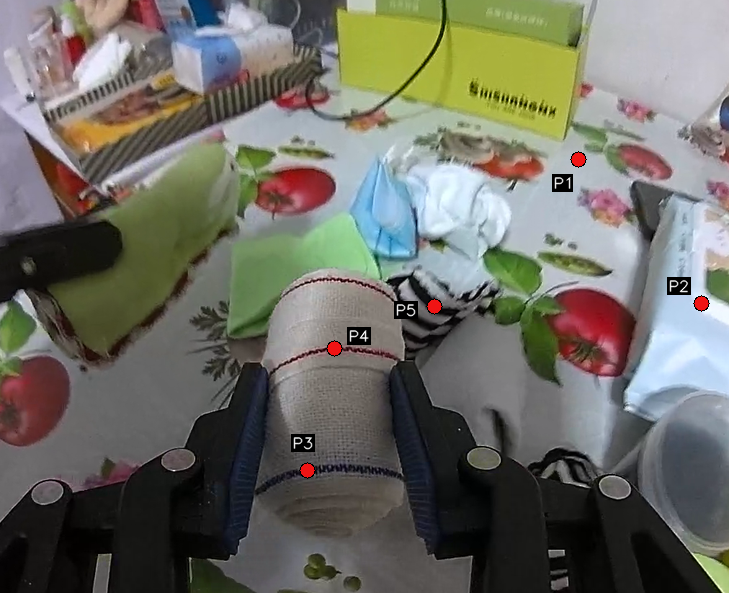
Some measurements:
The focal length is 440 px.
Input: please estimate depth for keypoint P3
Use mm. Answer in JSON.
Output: {"answer_mm": 103}
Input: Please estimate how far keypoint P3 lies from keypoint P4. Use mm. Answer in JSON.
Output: {"answer_mm": 35}
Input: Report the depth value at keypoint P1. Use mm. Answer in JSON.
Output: {"answer_mm": 373}
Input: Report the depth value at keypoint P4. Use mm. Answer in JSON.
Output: {"answer_mm": 124}
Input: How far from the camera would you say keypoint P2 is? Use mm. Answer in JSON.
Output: {"answer_mm": 175}
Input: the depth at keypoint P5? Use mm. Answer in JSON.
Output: {"answer_mm": 189}
